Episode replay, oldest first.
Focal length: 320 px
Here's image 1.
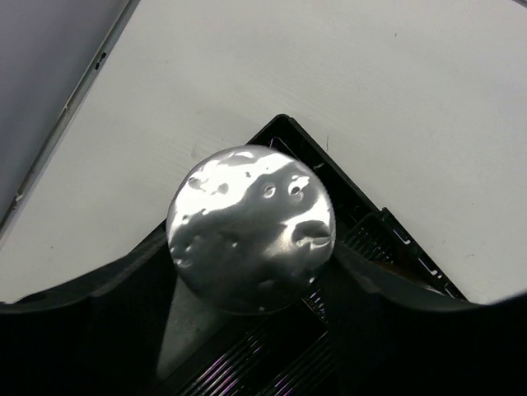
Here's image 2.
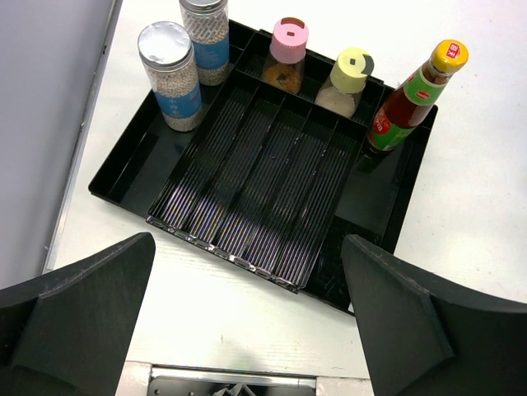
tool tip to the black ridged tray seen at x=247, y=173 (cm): 30.5
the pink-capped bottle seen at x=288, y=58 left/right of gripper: right
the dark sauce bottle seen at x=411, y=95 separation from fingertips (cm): 31.1
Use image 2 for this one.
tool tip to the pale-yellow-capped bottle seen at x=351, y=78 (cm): 32.2
